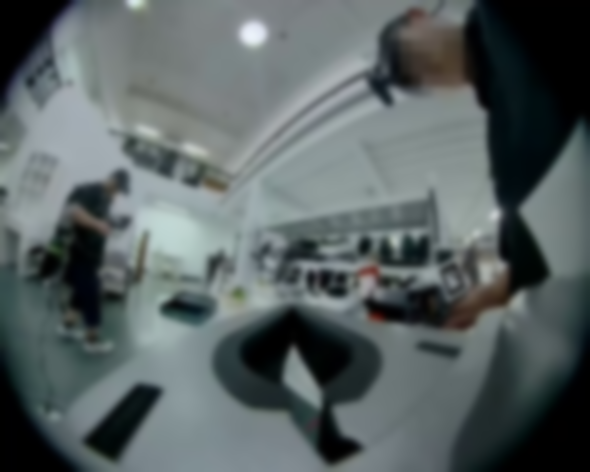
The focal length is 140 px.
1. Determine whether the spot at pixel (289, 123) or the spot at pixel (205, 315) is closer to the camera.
the spot at pixel (205, 315)
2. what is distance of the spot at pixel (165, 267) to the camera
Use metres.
approx. 3.37 m
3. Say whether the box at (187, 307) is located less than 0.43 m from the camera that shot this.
no
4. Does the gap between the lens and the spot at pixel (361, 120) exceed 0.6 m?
yes
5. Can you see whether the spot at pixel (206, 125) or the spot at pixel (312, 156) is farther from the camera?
the spot at pixel (206, 125)
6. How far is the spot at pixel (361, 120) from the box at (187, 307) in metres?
approx. 1.88 m
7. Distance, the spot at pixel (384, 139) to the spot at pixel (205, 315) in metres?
approx. 2.24 m
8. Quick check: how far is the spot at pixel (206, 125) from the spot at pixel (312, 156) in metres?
approx. 5.60 m
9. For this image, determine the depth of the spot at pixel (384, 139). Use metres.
approx. 1.24 m
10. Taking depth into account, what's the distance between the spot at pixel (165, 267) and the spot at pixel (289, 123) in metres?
approx. 5.11 m
